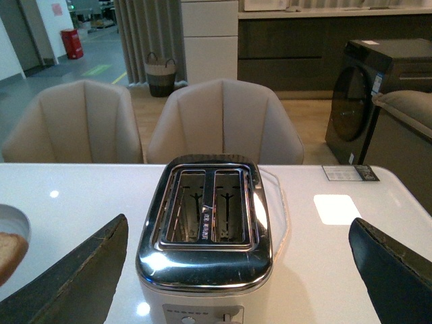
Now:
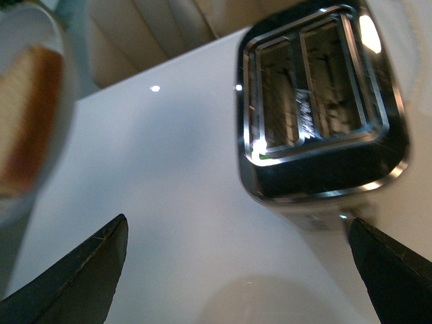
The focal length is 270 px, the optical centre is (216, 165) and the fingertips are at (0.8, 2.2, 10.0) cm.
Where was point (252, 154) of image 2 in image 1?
[154, 242]
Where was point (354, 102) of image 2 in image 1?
[240, 227]
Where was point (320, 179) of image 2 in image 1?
[204, 273]
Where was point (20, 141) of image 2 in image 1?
out of view
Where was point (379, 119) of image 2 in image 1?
[255, 238]
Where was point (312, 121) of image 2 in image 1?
[208, 227]
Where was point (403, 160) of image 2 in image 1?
[266, 274]
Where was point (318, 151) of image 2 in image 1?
[208, 250]
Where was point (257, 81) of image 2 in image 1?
[175, 191]
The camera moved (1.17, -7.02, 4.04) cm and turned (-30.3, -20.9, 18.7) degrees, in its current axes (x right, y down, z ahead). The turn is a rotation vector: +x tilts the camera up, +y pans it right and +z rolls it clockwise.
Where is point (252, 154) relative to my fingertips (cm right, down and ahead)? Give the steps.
In image 1: (154, 242)
Lens distortion: small
Corrected for the turn = (154, 242) rotated by (30.3, 20.9, -18.7) degrees = (258, 96)
Disparity in y = 96 − 154 = -58 px
Pixels from centre = 96 − 165 = -69 px
Depth = (focal length × move down − pixels from centre × move ahead) / disparity = (270 × (-7.02) − (-69) × 4.04) / (-58) = (-1895.4 − (-278.76)) / (-58) = -1616.64 / (-58) = 27.9 cm
Right of the camera ≈ 3.8 cm
Down from the camera ≈ -1.0 cm
Offset = (right, down, depth) − fingertips = (3.8, -1.0, 27.9) − (0.8, 2.2, 10.0) = (3.0, -3.2, 17.9) cm
Between the fingers? no
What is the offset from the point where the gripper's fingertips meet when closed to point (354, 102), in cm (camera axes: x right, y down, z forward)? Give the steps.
In image 1: (240, 227)
Lens distortion: small
Corrected for the turn = (240, 227) rotated by (30.3, 20.9, -18.7) degrees = (347, 49)
Disparity in y = 49 − 102 = -53 px
Pixels from centre = 49 − 165 = -116 px
Depth = (focal length × move down − pixels from centre × move ahead) / disparity = (270 × (-7.02) − (-116) × 4.04) / (-53) = (-1895.4 − (-468.64)) / (-53) = -1426.76 / (-53) = 26.9 cm
Right of the camera = (x − centre x) × depth / focal length = (354 − 216) × 26.9 / 270 = 13.7 cm
Down from the camera = (y − centre y) × depth / focal length = (102 − 165) × 26.9 / 270 = -6.3 cm
Offset = (right, down, depth) − fingertips = (13.7, -6.3, 26.9) − (0.8, 2.2, 10.0) = (12.9, -8.5, 16.9) cm
Between the fingers? no
